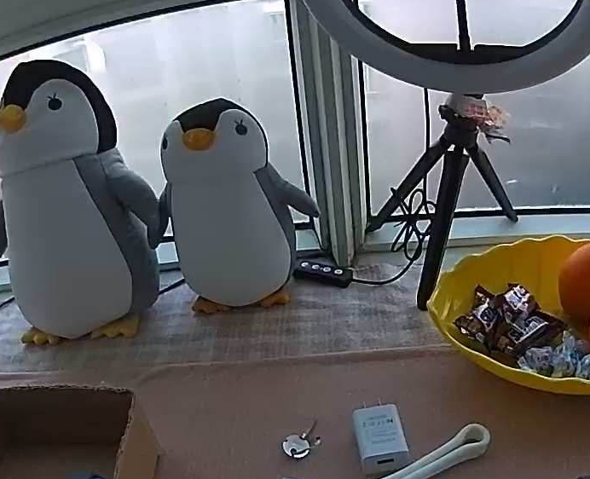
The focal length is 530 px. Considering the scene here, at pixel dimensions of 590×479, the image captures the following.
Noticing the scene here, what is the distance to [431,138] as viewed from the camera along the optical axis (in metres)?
0.59

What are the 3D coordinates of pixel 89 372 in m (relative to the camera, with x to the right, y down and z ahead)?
(-0.211, 0.129, 0.498)

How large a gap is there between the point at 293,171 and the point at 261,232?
12.2 cm

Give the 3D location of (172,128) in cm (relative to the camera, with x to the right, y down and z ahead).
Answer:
(-11.8, -10.9, 49.3)

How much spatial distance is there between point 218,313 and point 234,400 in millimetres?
136

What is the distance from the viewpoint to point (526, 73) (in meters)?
0.40

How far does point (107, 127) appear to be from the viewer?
0.52 meters

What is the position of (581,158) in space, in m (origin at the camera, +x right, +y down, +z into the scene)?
(0.354, -0.114, 0.589)

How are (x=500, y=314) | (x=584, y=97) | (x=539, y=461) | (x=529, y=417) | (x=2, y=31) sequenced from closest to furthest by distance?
(x=539, y=461) → (x=529, y=417) → (x=500, y=314) → (x=2, y=31) → (x=584, y=97)

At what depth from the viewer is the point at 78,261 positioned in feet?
1.69

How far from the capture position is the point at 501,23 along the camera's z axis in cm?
50.8

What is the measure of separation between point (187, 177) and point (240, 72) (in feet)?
0.47

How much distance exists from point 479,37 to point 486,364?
35.1 centimetres

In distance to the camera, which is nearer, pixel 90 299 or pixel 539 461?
pixel 539 461

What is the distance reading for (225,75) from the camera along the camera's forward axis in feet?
1.83

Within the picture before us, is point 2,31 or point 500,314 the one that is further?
point 2,31

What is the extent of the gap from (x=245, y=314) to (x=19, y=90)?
1.108 ft

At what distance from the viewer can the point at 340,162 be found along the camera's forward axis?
0.55m

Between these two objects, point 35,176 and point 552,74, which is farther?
point 35,176

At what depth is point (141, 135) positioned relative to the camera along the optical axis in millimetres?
592

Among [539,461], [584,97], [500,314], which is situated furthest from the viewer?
[584,97]

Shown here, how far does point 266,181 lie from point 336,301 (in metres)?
0.15

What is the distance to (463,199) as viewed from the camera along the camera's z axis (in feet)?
2.05
